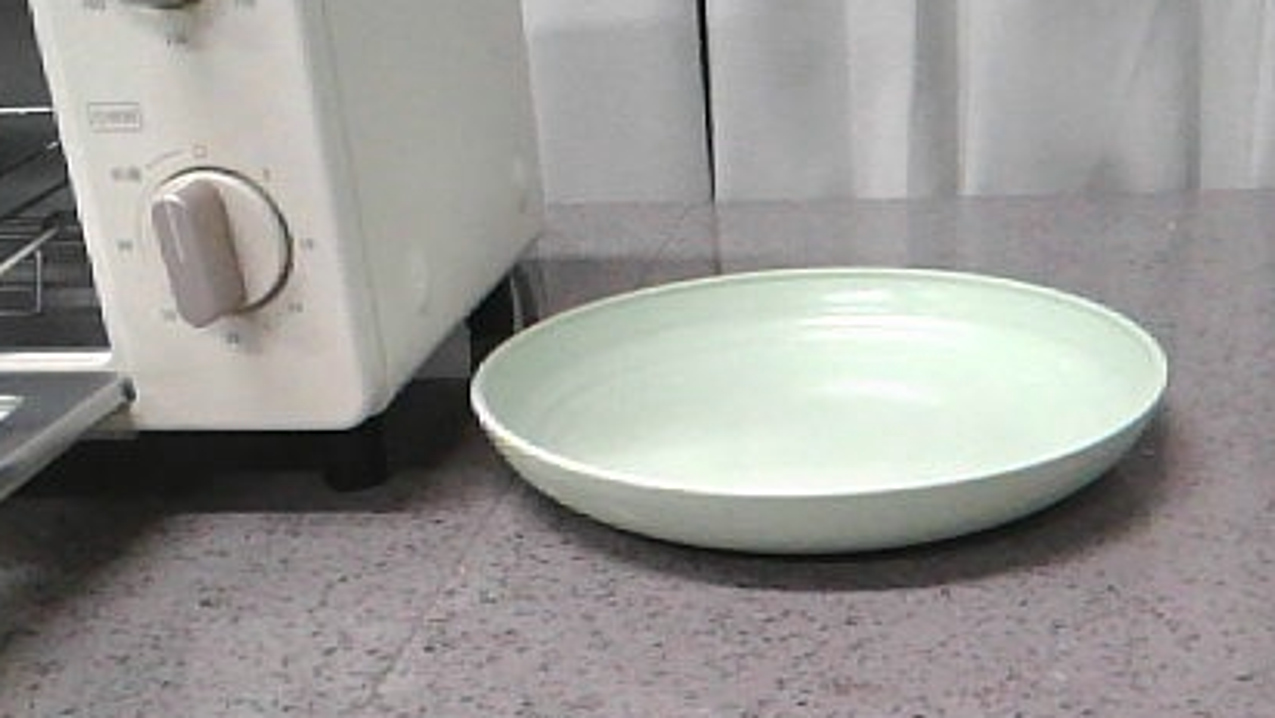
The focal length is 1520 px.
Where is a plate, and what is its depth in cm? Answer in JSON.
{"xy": [812, 410], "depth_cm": 47.2}
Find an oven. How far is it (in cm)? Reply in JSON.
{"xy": [177, 94], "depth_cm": 36.8}
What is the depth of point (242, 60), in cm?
36.4
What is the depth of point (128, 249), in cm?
38.6
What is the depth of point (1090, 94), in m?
0.72
